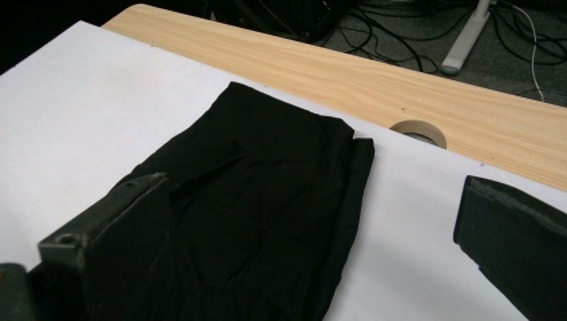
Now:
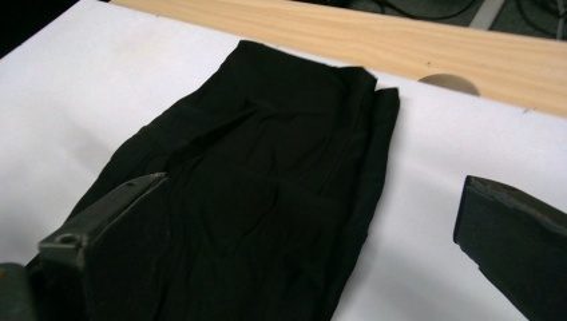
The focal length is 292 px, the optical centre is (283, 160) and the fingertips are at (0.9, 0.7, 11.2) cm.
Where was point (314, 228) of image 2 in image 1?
[294, 272]
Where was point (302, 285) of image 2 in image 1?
out of view
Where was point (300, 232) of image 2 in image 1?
[281, 275]
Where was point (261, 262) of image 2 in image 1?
[246, 303]
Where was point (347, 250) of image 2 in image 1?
[322, 293]
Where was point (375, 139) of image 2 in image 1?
[350, 188]
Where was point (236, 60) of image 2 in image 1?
[226, 101]
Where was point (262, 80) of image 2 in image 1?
[251, 123]
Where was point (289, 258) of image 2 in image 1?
[271, 300]
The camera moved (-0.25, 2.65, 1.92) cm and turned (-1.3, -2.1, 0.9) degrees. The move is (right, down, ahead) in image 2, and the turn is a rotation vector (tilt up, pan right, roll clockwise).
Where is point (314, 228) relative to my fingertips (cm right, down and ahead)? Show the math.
Match in image 1: (294, 272)
Lens distortion: small
Corrected for the turn = (294, 272) rotated by (1.3, 2.1, -0.9) degrees = (306, 264)
Parallax in y = 264 − 228 = 36 px
Pixels from centre = 264 − 160 = 104 px
Depth = (focal length × move down − pixels from centre × move ahead) / parallax = (292 × 2.65 − 104 × 1.92) / 36 = (773.8 − 199.68) / 36 = 574.12 / 36 = 15.9 cm
Right of the camera = (x − centre x) × depth / focal length = (314 − 283) × 15.9 / 292 = 1.7 cm
Down from the camera = (y − centre y) × depth / focal length = (228 − 160) × 15.9 / 292 = 3.7 cm
Offset = (right, down, depth) − fingertips = (1.7, 3.7, 15.9) − (0.9, 0.7, 11.2) = (0.8, 3.0, 4.7) cm
Would closing now pinch that exact spot? no
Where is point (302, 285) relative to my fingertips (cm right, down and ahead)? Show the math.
Match in image 1: out of view, so can't triangulate
Depth by eye ≈ 14.5 cm
Right of the camera = (x − centre x) × depth / focal length = (302 − 283) × 14.5 / 292 = 0.9 cm
Down from the camera = (y − centre y) × depth / focal length = (285 − 160) × 14.5 / 292 = 6.2 cm
Offset = (right, down, depth) − fingertips = (0.9, 6.2, 14.5) − (0.9, 0.7, 11.2) = (0.0, 5.5, 3.3) cm
Would closing now pinch that exact spot? no
